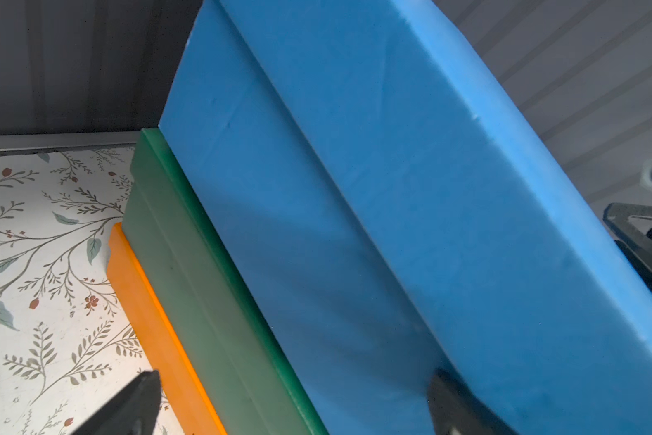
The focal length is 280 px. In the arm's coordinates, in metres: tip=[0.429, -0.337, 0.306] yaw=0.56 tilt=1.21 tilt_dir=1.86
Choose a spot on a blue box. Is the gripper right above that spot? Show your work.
Blue box: at (367, 194)
Where the gripper would land: (131, 430)
Error right in the image ≈ -0.001 m
Error up in the image ≈ 0.045 m
Image right, in the arm's axes = (cos(yaw), sin(yaw)) = (cos(0.56), sin(0.56)) = (0.847, 0.531)
Image up, in the arm's axes = (-sin(yaw), cos(yaw)) = (-0.531, 0.847)
Move = error right × image right + error up × image up = -0.001 × (0.847, 0.531) + 0.045 × (-0.531, 0.847) = (-0.025, 0.038) m
Target = tip + move = (0.429, -0.337) + (-0.025, 0.038) = (0.404, -0.299) m
Distance to move = √((-0.025)² + 0.038²) = 0.045 m
Lined up (within 0.02 m)? 0.045 ≥ 0.02, so no
